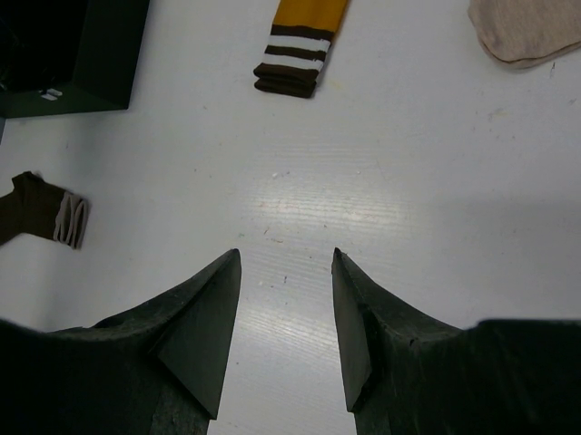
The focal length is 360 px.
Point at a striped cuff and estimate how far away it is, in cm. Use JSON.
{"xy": [295, 53], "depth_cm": 35.7}
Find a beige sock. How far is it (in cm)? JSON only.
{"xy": [523, 33], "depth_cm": 26.4}
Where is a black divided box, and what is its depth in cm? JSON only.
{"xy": [71, 82], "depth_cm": 41.9}
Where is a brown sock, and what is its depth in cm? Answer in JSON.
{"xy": [39, 208], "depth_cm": 53.7}
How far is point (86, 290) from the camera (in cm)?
47.3
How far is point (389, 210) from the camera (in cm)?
29.9
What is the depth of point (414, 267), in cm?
28.4
